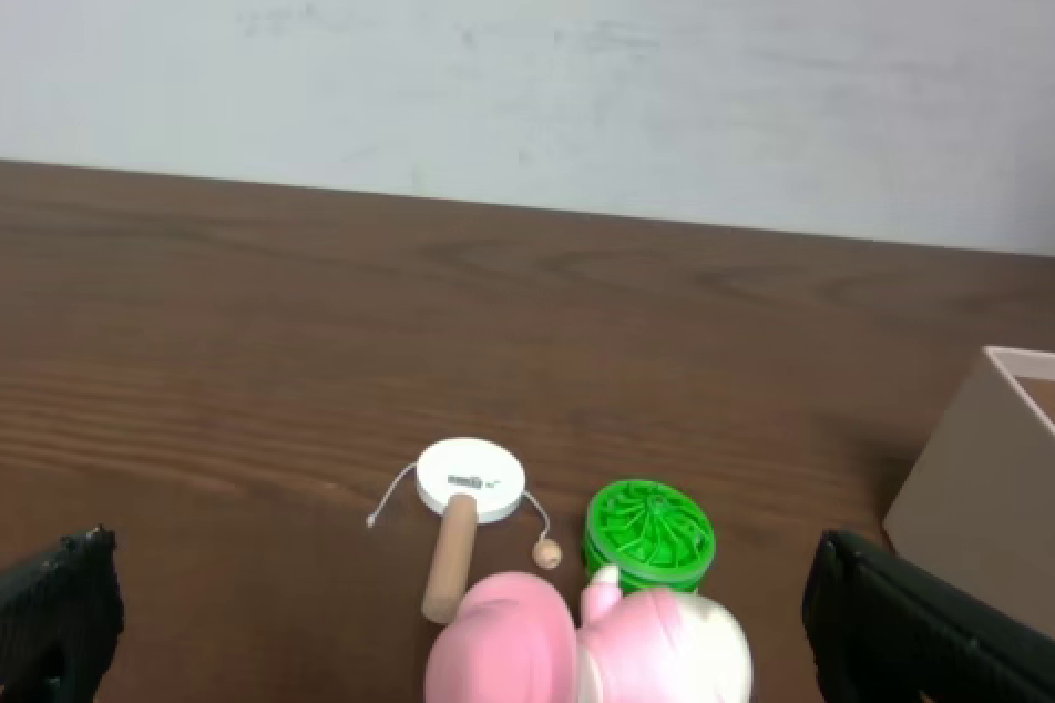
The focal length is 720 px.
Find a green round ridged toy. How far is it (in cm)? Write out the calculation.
Location: (648, 524)
Edge pixels: (586, 535), (712, 535)
Size in the image = 712 - 586 = 126 px
True size ≈ 5.3 cm
Depth = focal length * true size / size in the image = 720 * 5.3 / 126 = 30.3 cm
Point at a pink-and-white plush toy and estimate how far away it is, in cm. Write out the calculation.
Location: (652, 657)
Edge pixels: (439, 638), (743, 638)
Size in the image = 743 - 439 = 304 px
True size ≈ 9.9 cm
Depth = focal length * true size / size in the image = 720 * 9.9 / 304 = 23.4 cm
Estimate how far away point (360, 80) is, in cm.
56.6
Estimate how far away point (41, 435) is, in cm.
34.5
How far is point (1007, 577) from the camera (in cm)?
23.2
